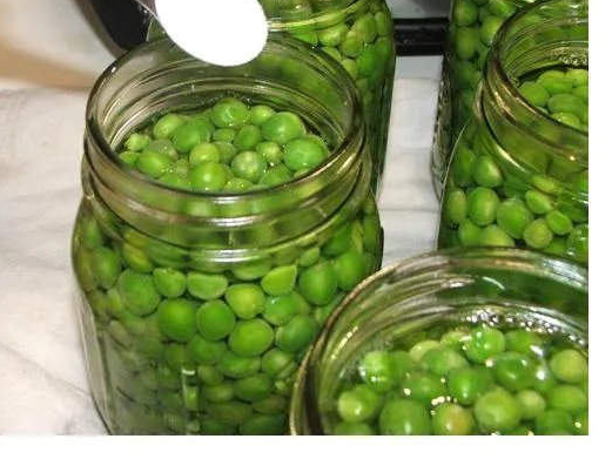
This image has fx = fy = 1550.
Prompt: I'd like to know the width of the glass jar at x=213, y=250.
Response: roughly 7.7 centimetres

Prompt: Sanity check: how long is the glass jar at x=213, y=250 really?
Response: roughly 10.8 centimetres

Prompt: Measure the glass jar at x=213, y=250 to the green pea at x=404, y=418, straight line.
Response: roughly 6.6 centimetres

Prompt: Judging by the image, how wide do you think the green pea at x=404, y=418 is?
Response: roughly 0.9 centimetres

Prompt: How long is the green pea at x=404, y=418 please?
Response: roughly 1.3 centimetres

